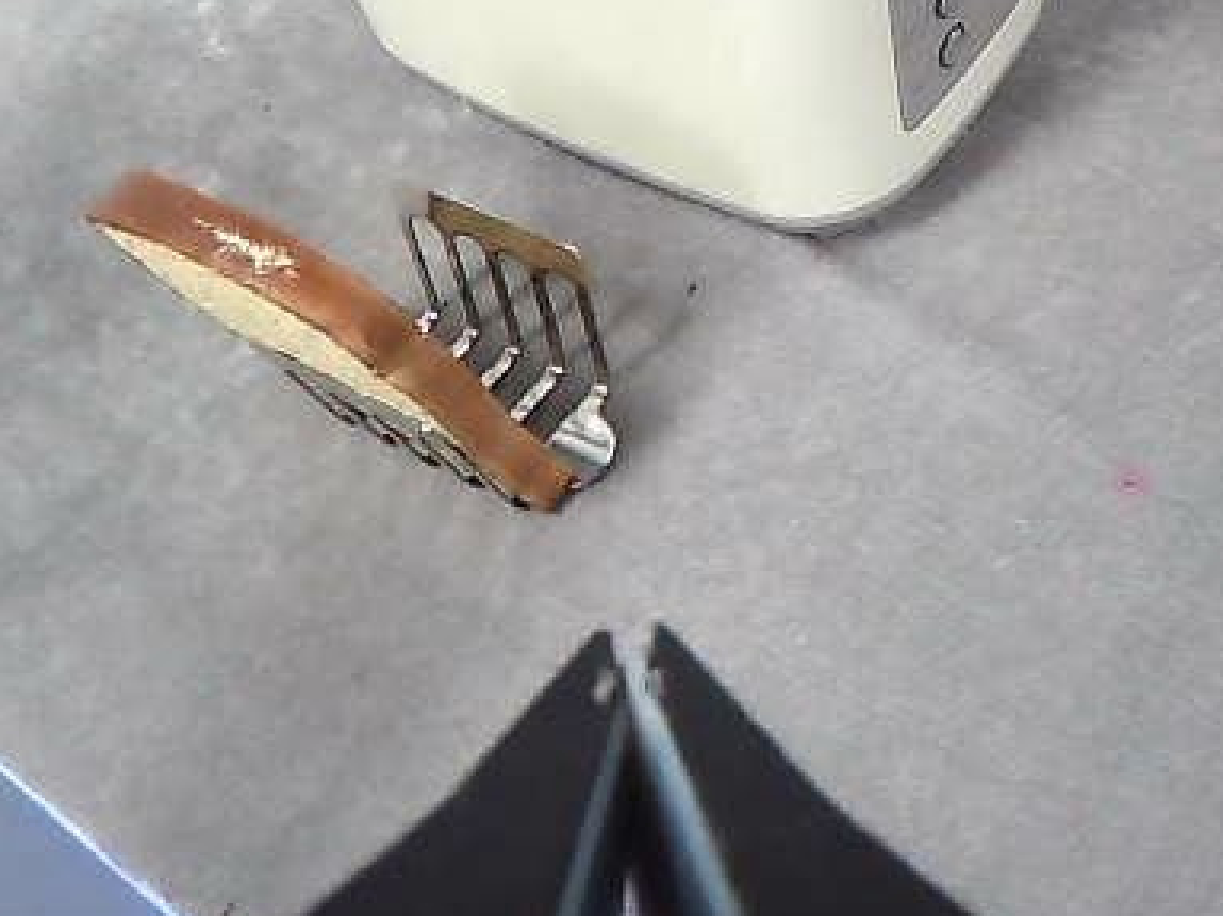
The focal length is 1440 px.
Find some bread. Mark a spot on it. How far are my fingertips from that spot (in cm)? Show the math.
Where the fingertips would meet: pixel (643, 733), depth: about 12.3 cm
Bread: pixel (241, 266), depth: about 34.1 cm
Ahead = object depth - fingertip depth = 34.1 - 12.3 = 21.8 cm
Right of the fingertips: about -9.3 cm
Down from the fingertips: about -5.8 cm
Total distance = sqrt(ahead^2 + right^2 + down^2) = sqrt(21.8^2 + (-9.3)^2 + (-5.8)^2) = 24.4 cm
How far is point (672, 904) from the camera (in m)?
0.102
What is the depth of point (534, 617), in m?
0.441
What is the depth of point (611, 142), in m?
0.496
